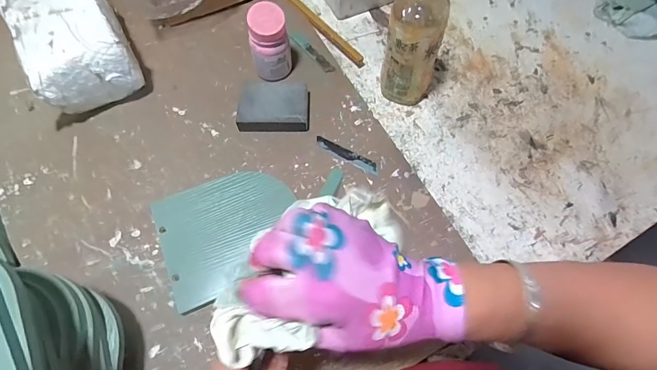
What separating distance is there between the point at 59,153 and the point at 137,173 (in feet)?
0.382

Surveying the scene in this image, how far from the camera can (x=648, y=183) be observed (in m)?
0.505

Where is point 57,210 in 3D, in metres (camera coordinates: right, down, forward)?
(-0.350, 0.033, 0.470)

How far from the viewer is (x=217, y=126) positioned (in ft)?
1.718

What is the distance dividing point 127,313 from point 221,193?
17.4cm

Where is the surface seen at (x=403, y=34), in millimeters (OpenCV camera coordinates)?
(93, -187, 447)

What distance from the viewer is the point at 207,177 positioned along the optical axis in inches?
19.33

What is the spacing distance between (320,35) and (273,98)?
17.6 cm

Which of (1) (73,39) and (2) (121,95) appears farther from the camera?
(2) (121,95)

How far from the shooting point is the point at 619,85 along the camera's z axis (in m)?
0.572

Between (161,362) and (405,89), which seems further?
(405,89)

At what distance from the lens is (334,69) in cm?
57.4

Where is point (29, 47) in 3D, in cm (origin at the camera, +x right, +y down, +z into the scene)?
(-36.1, -16.6, 43.9)

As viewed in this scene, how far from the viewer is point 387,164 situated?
0.503 metres

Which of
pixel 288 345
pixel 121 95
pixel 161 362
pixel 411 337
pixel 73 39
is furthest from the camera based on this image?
pixel 121 95

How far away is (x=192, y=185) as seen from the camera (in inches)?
19.13

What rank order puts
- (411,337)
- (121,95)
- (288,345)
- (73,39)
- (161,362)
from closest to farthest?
1. (288,345)
2. (411,337)
3. (161,362)
4. (73,39)
5. (121,95)

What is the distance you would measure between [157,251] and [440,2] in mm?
453

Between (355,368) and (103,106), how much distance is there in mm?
498

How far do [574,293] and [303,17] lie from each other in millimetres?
547

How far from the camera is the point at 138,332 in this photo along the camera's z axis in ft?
1.363

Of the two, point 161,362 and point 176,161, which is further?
point 176,161

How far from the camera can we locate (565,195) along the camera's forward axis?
498mm
